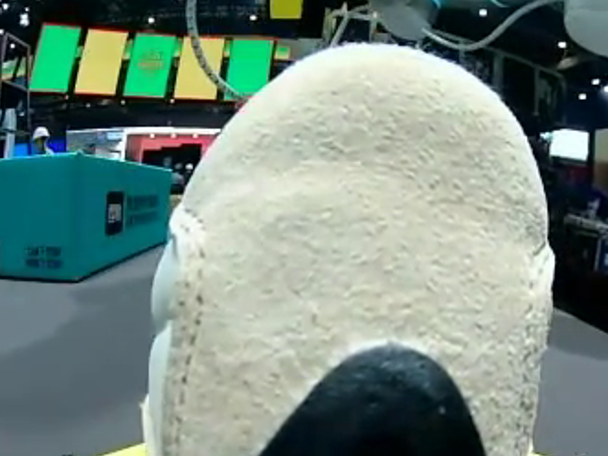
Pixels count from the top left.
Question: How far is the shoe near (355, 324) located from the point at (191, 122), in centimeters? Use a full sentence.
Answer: As the crow flies, the shoe near (355, 324) to the point at (191, 122) is 529.1 centimeters.

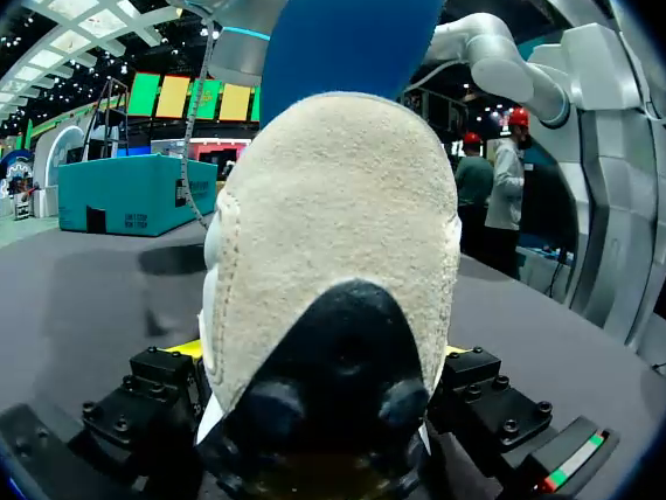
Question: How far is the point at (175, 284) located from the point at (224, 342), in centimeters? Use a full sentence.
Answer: As the crow flies, the point at (175, 284) to the point at (224, 342) is 19.4 centimeters.

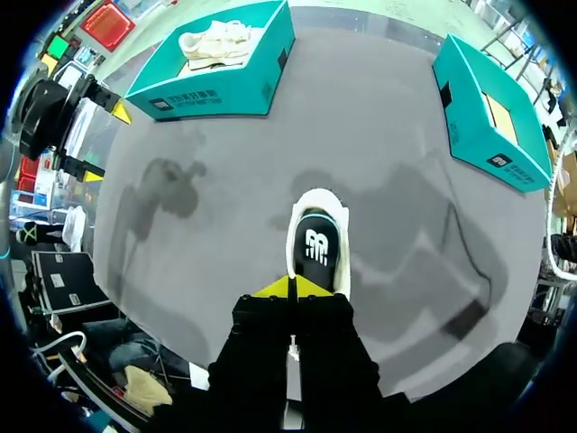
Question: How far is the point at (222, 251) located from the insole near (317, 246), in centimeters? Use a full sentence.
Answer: As the crow flies, the point at (222, 251) to the insole near (317, 246) is 19.1 centimeters.

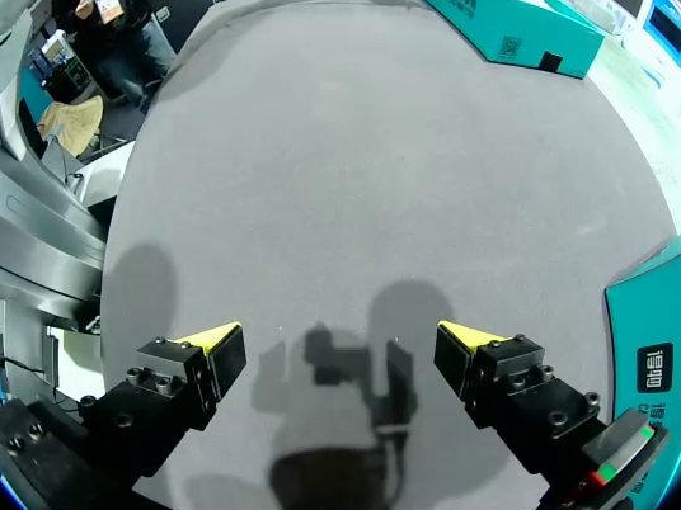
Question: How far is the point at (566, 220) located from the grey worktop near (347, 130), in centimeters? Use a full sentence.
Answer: As the crow flies, the point at (566, 220) to the grey worktop near (347, 130) is 28.4 centimeters.

